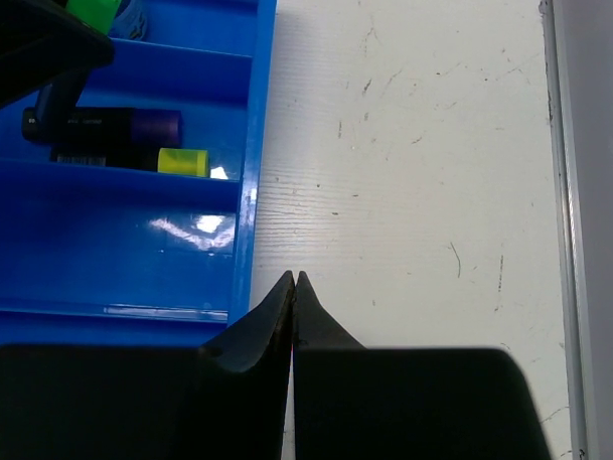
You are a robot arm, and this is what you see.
### Estimate the camera's range to the point at x=460, y=192. (Unit: centimetres) Answer in JSON.
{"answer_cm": 31.7}

### Estimate the camera's range to the point at x=397, y=305. (Unit: centimetres) Answer in JSON.
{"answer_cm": 29.7}

### Estimate the camera's range to the point at x=409, y=6. (Unit: centimetres) Answer in JSON.
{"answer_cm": 33.8}

### Estimate the camera's range to the point at x=263, y=62. (Unit: centimetres) Answer in JSON.
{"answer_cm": 22.4}

